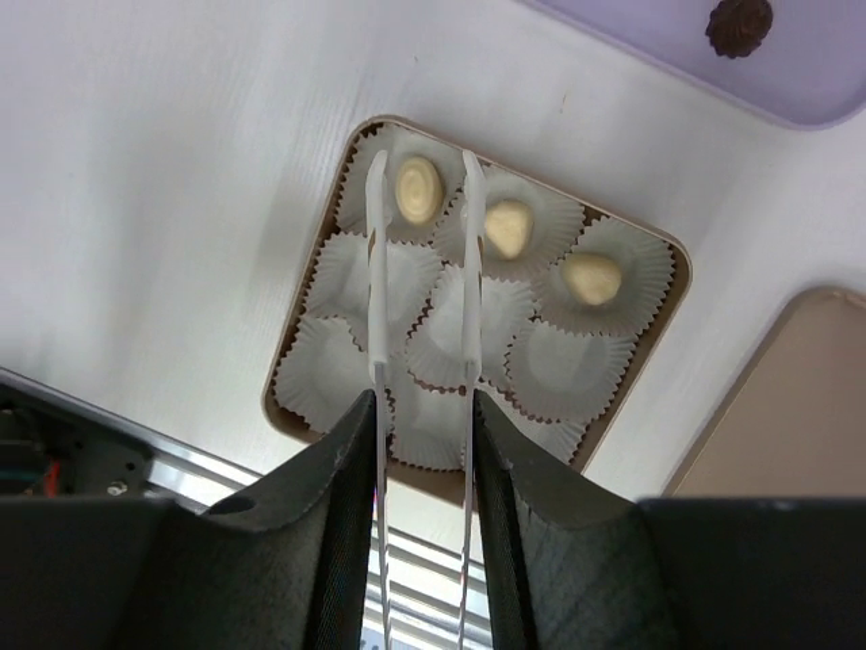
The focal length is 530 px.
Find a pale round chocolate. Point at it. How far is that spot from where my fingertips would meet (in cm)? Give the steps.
Where the fingertips would meet: pixel (423, 400), depth ≈ 14.9 cm
Pale round chocolate: pixel (420, 183), depth ≈ 29.3 cm
Forward = object depth − fingertip depth = 29.3 − 14.9 = 14.4 cm
Right of the fingertips ≈ -0.4 cm
Down from the fingertips ≈ -10.0 cm
Straight-line distance = √(forward² + right² + down²) = √(14.4² + (-0.4)² + (-10.0)²) = 17.5 cm
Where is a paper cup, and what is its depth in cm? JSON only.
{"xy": [563, 373], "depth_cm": 33.1}
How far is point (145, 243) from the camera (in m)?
0.338
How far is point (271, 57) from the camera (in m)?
0.300
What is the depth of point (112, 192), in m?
0.330
